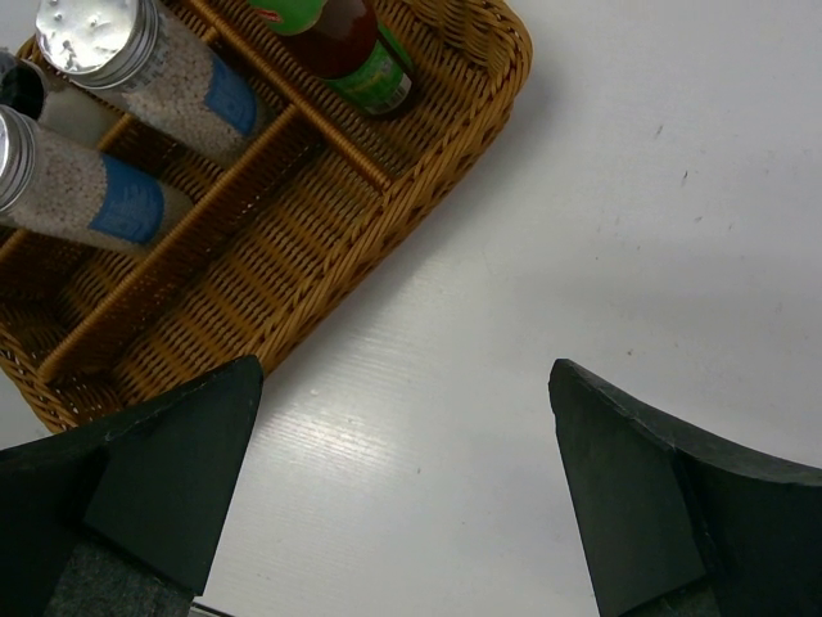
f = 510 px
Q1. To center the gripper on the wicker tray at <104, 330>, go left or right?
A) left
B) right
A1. A)

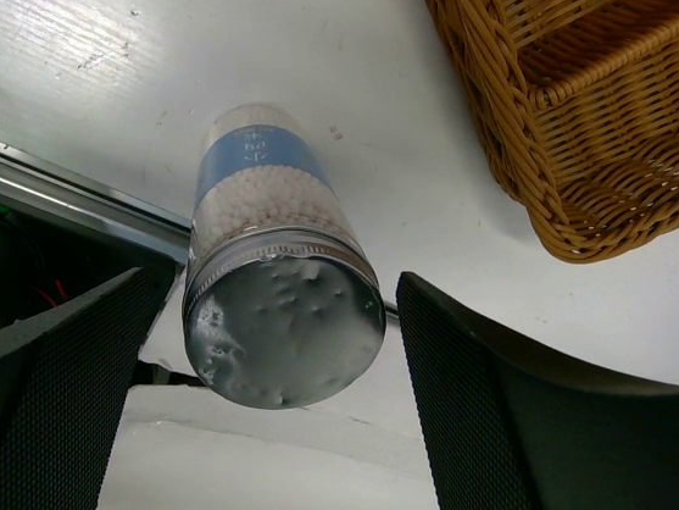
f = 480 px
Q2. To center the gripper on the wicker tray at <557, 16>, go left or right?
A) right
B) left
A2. A)

